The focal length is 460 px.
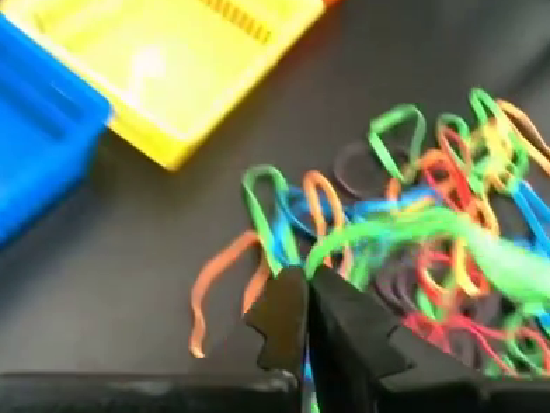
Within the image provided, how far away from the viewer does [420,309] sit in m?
0.271

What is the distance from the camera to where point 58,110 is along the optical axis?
8.79 inches

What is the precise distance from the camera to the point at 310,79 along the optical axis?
338mm

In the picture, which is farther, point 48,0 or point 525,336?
point 525,336

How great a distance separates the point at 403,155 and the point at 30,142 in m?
0.244

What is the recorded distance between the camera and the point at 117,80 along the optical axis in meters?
0.277

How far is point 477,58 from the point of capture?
0.423 metres

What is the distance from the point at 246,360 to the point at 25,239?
20.1cm

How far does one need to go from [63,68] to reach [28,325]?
12.1 centimetres

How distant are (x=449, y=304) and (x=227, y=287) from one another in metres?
0.136

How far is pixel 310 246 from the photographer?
276mm

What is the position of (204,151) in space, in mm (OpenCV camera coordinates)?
(-44, -34, 281)

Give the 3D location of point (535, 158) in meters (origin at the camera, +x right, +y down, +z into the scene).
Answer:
(0.217, -0.040, 0.385)

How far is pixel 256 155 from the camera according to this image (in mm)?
293

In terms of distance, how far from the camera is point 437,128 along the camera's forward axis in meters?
0.358

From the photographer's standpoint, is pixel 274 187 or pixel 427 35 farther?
pixel 427 35
